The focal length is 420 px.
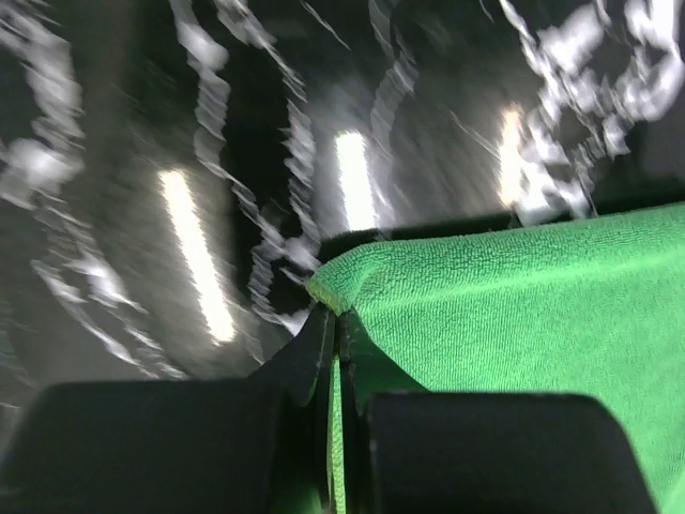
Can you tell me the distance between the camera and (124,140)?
11.9cm

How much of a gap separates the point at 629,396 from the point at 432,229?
13.2 centimetres

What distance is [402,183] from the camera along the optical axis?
0.458 ft

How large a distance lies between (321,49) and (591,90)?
91 millimetres

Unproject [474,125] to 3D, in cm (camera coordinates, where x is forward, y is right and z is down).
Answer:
(13.6, 4.3, -4.4)

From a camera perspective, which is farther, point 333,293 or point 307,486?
point 333,293

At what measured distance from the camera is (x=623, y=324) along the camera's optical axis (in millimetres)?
175

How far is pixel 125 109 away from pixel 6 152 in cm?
3.5

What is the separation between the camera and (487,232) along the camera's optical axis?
0.496ft

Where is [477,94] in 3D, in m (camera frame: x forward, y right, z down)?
(0.132, 0.043, -0.053)

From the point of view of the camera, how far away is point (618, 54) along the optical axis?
13.4 cm

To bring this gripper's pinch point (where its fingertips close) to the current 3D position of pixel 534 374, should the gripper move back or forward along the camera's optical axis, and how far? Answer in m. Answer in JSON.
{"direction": "forward", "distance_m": 0.023}

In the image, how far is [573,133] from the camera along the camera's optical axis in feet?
0.47

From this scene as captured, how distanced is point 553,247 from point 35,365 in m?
0.19

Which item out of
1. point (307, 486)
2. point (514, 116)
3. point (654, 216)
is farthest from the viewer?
point (654, 216)

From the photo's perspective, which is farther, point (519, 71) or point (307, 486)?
point (519, 71)

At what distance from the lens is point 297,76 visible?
4.74 inches

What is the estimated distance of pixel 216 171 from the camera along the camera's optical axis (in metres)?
0.13

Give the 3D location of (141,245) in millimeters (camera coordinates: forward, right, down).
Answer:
(133, -65, -5)

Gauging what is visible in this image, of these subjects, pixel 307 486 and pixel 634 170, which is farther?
pixel 634 170

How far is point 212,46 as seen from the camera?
11.3 cm

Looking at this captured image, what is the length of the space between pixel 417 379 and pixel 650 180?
0.12m

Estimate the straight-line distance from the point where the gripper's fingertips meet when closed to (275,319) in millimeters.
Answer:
23

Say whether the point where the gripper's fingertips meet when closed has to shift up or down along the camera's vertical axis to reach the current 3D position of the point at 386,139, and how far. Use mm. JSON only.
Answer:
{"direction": "up", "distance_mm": 58}

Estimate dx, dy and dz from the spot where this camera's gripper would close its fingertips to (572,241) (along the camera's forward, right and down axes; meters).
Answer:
(0.000, 0.084, -0.026)

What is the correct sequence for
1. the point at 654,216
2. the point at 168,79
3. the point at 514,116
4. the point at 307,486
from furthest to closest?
the point at 654,216 → the point at 514,116 → the point at 168,79 → the point at 307,486

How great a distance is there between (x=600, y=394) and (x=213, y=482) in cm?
20.6
